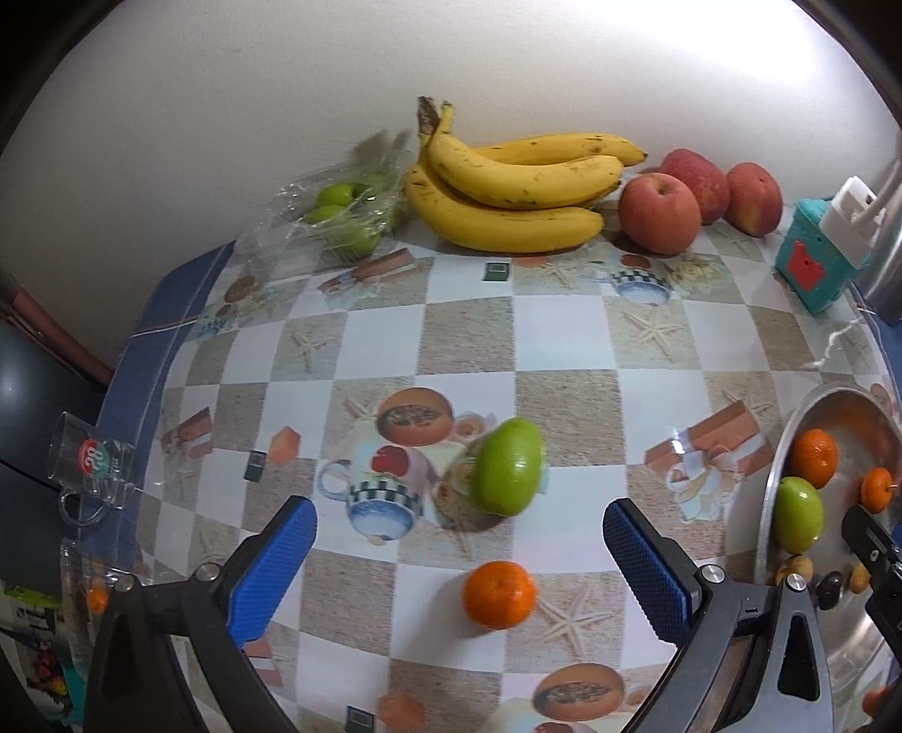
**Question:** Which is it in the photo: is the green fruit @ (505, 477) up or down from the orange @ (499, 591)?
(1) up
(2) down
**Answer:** 1

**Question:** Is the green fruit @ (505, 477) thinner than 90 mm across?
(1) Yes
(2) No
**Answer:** 1

